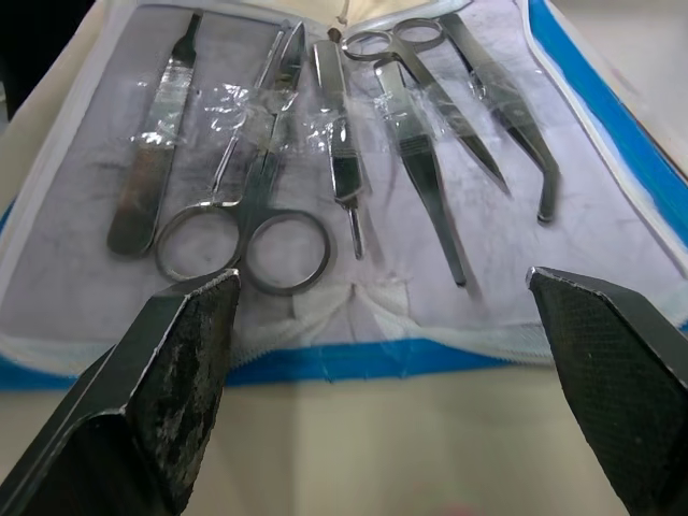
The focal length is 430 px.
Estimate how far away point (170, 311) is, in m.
0.069
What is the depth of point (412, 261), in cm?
11.3
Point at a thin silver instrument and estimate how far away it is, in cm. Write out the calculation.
Position in the image: (416, 149)
Endpoints: (410, 177), (439, 166)
Apparent size = √((439 − 410)² + (177 − 166)²) = 31 px
True size ≈ 1.0 cm
Depth = focal length × true size ÷ apparent size = 430 × 1.0 ÷ 31 = 13.9 cm
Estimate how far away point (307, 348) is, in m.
0.102
